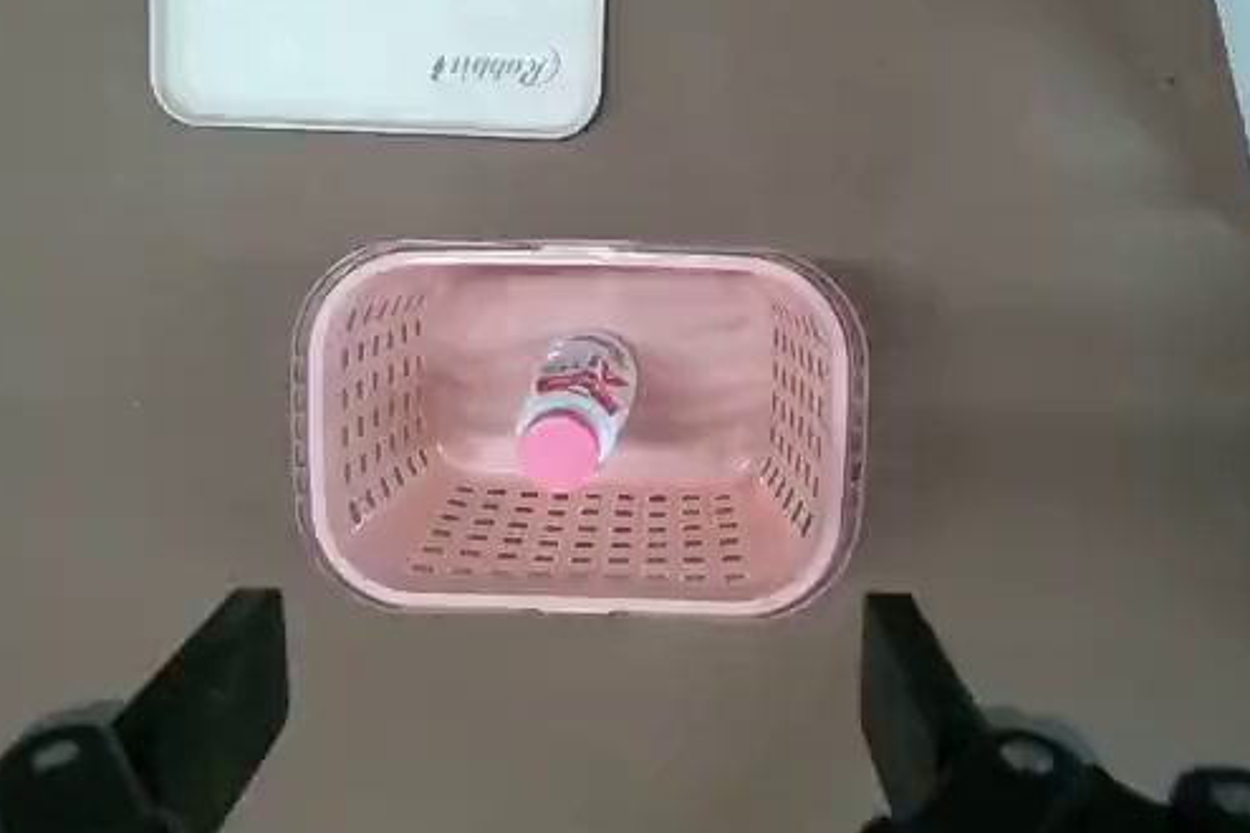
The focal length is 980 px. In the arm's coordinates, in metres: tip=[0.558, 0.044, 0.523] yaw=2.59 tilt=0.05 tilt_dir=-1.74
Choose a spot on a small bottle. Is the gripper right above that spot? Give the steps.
Small bottle: pixel (582, 395)
Going straight down, the gripper lands at: (649, 306)
Offset right in the picture ≈ -0.032 m
Offset up in the picture ≈ -0.032 m
Picture right, in the arm's axes = (cos(yaw), sin(yaw)) = (cos(2.59), sin(2.59)) = (-0.852, 0.524)
Picture up, in the arm's axes = (-sin(yaw), cos(yaw)) = (-0.524, -0.852)
Move = offset right × picture right + offset up × picture up = -0.032 × (-0.852, 0.524) + (-0.032) × (-0.524, -0.852) = (0.044, 0.010) m
Target = tip + move = (0.558, 0.044) + (0.044, 0.010) = (0.602, 0.054) m
Length of the move = √(0.044² + 0.010²) = 0.045 m
Lined up (within 0.02 m)? 0.045 ≥ 0.02, so no
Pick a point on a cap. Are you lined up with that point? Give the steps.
Cap: pixel (559, 453)
Going straight down, the gripper lands at: (649, 306)
Offset right in the picture ≈ -0.040 m
Offset up in the picture ≈ -0.053 m
Picture right, in the arm's axes = (cos(yaw), sin(yaw)) = (cos(2.59), sin(2.59)) = (-0.852, 0.524)
Picture up, in the arm's axes = (-sin(yaw), cos(yaw)) = (-0.524, -0.852)
Move = offset right × picture right + offset up × picture up = -0.040 × (-0.852, 0.524) + (-0.053) × (-0.524, -0.852) = (0.062, 0.024) m
Target = tip + move = (0.558, 0.044) + (0.062, 0.024) = (0.620, 0.068) m
Length of the move = √(0.062² + 0.024²) = 0.066 m
Lined up (within 0.02 m)? 0.066 ≥ 0.02, so no
